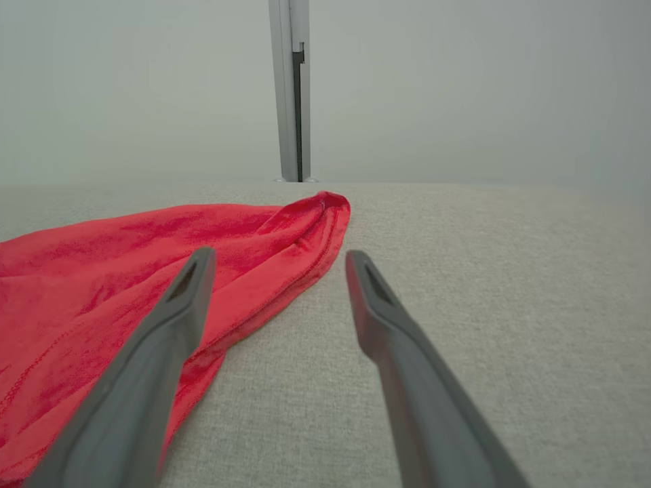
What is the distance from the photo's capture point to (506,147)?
25.30 inches

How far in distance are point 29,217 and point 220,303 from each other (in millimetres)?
309

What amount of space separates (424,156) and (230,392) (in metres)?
0.597

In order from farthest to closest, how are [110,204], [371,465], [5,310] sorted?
[110,204], [5,310], [371,465]

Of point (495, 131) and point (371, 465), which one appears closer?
point (371, 465)

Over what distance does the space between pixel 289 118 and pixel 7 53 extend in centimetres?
60.4

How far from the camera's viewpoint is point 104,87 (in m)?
0.614

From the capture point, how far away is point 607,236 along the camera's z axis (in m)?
0.315

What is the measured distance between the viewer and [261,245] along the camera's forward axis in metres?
0.254

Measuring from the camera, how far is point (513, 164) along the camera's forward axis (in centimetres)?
66.1

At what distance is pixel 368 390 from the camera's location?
0.182 m

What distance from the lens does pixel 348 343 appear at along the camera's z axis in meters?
0.205

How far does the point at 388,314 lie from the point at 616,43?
70.8 cm

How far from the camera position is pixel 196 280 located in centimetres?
8.7

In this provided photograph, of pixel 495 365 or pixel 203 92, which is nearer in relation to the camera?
pixel 495 365

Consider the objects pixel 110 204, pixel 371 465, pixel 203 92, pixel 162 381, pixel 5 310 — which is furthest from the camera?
pixel 203 92

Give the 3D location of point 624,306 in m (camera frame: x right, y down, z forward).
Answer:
(0.201, 0.042, 0.241)

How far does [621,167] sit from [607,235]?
0.458 m

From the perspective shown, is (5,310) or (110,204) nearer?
(5,310)

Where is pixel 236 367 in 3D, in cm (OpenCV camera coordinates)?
(-5.2, 7.2, 18.9)

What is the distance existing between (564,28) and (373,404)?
2.110 ft

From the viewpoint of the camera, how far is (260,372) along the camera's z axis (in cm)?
18.8

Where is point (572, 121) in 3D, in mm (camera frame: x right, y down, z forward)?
(424, -211, 608)
